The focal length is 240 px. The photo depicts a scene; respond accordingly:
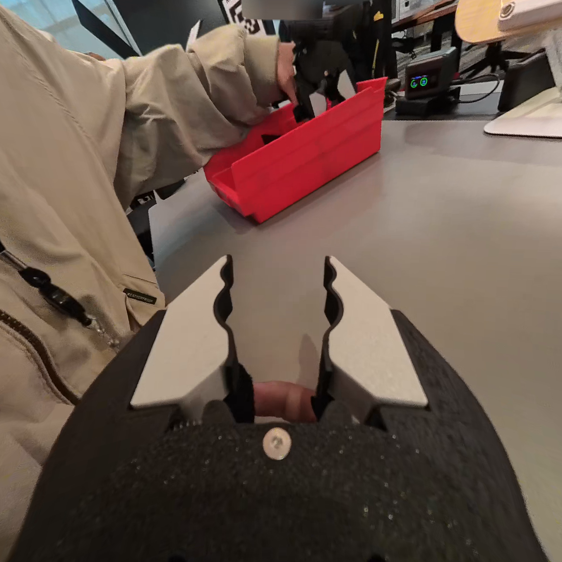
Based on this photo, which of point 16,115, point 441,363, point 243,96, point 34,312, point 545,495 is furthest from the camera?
point 243,96

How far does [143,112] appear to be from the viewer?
1.167ft

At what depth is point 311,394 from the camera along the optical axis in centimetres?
17.3

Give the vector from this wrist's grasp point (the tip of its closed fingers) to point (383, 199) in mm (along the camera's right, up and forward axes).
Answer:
(140, 96, 171)

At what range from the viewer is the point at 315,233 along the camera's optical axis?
323 millimetres

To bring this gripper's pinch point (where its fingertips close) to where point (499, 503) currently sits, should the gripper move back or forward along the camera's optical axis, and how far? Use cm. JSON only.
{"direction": "back", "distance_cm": 10.8}

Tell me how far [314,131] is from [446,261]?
10.25 inches

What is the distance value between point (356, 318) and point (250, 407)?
0.128 metres

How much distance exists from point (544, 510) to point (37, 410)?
29.8cm

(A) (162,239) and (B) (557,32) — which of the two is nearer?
(B) (557,32)

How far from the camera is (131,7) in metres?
2.504

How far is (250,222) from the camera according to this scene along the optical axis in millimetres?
410

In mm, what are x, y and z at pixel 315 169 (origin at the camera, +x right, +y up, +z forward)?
(56, 182, 386)

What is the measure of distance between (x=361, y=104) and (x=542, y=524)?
459mm

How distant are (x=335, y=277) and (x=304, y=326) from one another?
11.8 cm

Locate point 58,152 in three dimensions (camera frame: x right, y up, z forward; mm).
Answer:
(-234, 135, 247)

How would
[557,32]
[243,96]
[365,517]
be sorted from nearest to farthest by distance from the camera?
[365,517]
[557,32]
[243,96]

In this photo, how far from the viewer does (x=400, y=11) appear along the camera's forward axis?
7.114 ft

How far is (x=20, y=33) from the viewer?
23.6cm

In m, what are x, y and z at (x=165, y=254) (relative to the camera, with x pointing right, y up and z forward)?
(-0.214, 0.048, 0.435)

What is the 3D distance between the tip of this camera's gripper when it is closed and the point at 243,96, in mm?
390

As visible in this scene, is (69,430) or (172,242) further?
(172,242)

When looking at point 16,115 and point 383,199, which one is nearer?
point 16,115

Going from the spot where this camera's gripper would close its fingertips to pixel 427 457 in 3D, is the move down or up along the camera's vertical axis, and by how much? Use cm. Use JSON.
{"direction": "down", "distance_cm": 5.3}

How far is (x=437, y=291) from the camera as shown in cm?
20.2

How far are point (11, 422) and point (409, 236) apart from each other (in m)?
0.360

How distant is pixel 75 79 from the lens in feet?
0.949
